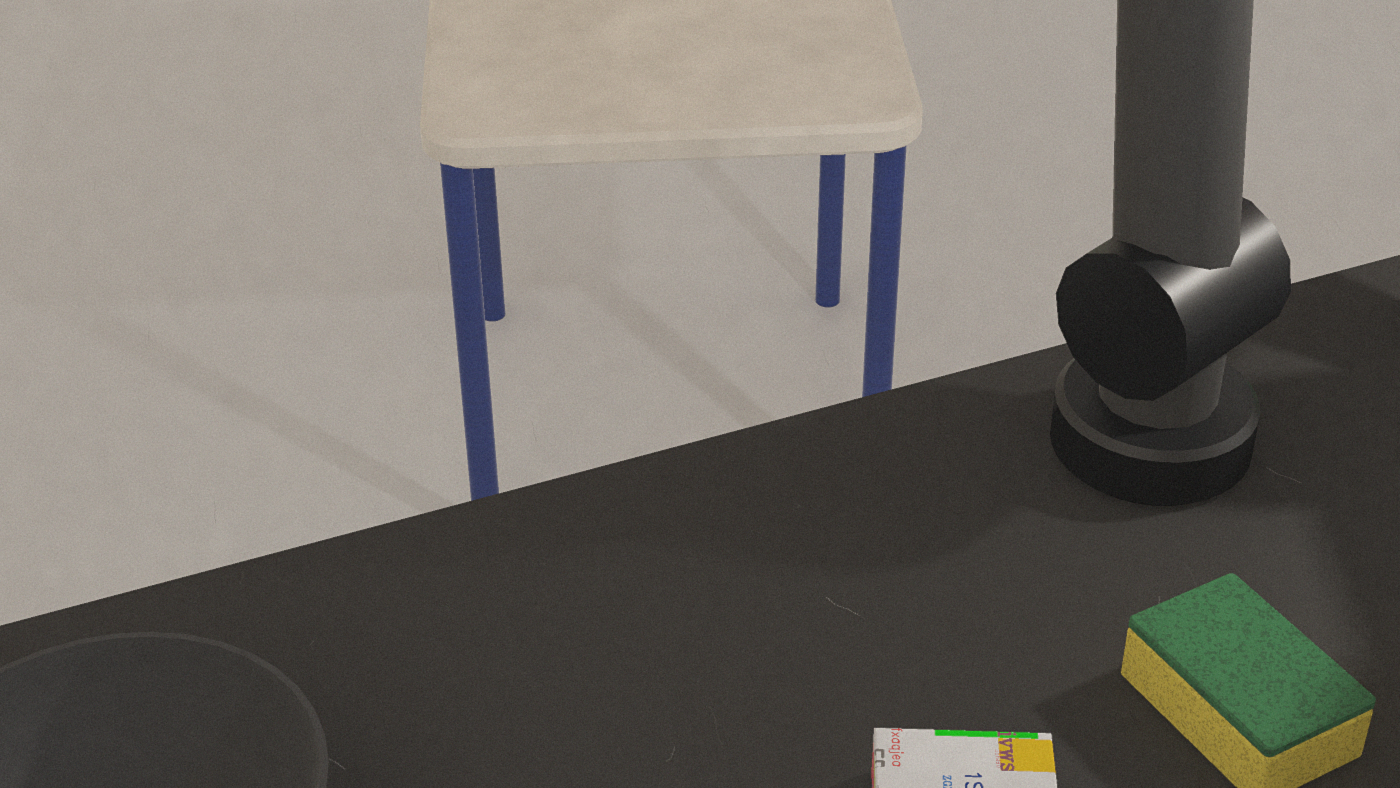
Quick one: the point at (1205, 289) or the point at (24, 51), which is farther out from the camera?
Between the point at (24, 51) and the point at (1205, 289), the greater distance from the camera belongs to the point at (24, 51).

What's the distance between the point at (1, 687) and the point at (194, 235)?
The point at (194, 235) lies at a distance from the point at (1, 687) of about 172.8cm.

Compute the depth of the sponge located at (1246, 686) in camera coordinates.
The sponge located at (1246, 686) sits 91.0cm from the camera.

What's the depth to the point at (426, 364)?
The depth of the point at (426, 364) is 235.0cm.

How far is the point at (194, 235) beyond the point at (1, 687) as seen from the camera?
The depth gap between the point at (1, 687) and the farther point at (194, 235) is 167.0cm.

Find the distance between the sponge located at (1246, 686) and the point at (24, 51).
The vector from the sponge located at (1246, 686) to the point at (24, 51) has a length of 239.8cm.

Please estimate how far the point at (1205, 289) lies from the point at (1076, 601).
The straight-line distance between the point at (1205, 289) and the point at (1076, 601) is 15.7cm.

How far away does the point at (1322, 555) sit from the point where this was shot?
The camera sees the point at (1322, 555) at a depth of 103.0cm.

